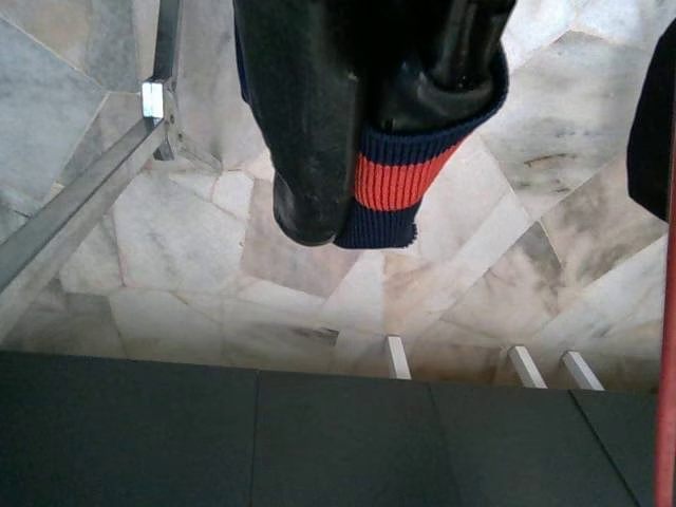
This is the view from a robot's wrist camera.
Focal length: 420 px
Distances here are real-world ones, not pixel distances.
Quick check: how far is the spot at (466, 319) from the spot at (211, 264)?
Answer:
658 mm.
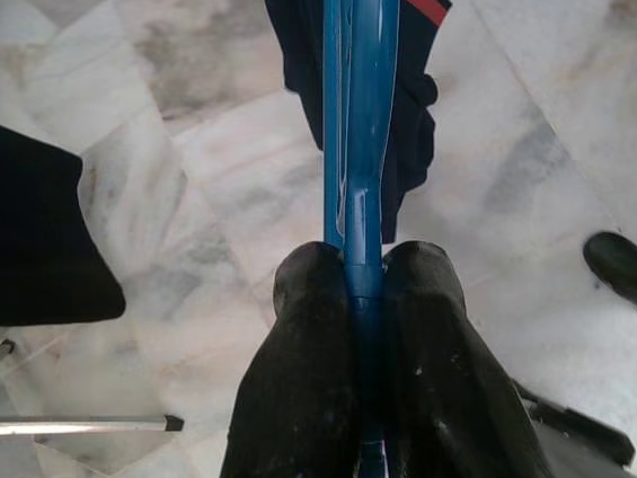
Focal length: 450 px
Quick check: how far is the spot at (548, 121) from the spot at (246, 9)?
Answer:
614 mm.
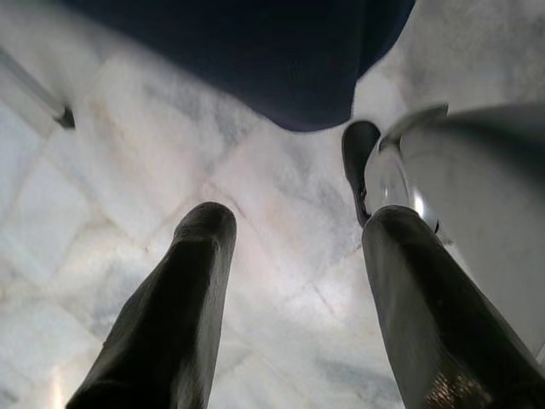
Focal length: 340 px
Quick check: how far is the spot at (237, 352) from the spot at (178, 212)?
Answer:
310 mm.
